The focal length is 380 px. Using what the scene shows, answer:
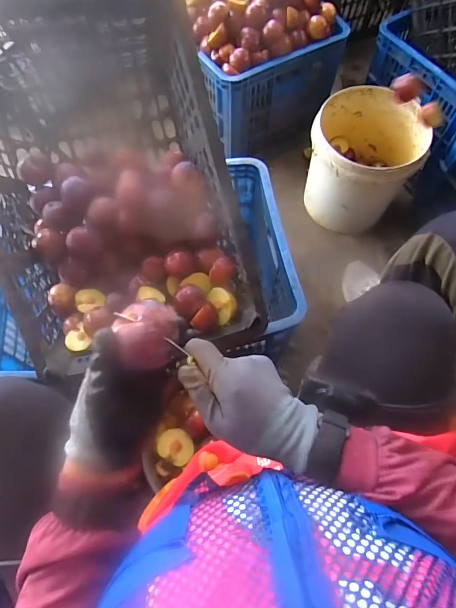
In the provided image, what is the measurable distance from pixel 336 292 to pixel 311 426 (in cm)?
70.3

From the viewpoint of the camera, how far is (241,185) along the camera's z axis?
822 millimetres

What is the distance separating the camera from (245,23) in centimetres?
85.9

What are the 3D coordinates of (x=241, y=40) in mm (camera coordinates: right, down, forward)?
(30, -610, 860)

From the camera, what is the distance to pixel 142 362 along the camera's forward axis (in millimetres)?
329

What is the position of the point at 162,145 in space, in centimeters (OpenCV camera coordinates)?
(-12.8, -30.5, 71.8)

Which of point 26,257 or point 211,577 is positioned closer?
point 211,577

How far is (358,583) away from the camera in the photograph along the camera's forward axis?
0.731 feet

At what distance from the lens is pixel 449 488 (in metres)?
0.311

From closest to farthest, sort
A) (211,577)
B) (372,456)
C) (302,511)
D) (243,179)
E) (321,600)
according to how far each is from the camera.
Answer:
(321,600) < (211,577) < (302,511) < (372,456) < (243,179)

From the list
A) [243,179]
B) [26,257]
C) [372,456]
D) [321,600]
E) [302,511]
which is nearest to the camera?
[321,600]

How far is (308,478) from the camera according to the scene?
1.063ft

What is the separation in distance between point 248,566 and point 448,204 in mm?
917

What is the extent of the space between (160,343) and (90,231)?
39.7 centimetres

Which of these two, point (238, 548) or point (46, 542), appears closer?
point (238, 548)

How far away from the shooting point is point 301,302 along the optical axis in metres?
0.642

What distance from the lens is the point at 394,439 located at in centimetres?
34.0

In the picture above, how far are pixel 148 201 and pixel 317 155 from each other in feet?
1.492

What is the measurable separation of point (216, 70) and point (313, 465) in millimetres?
896

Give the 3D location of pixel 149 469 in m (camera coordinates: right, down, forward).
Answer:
(-0.119, 0.247, 0.571)

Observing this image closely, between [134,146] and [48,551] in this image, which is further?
[134,146]

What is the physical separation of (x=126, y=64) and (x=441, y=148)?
75.2 cm

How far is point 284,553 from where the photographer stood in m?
0.242
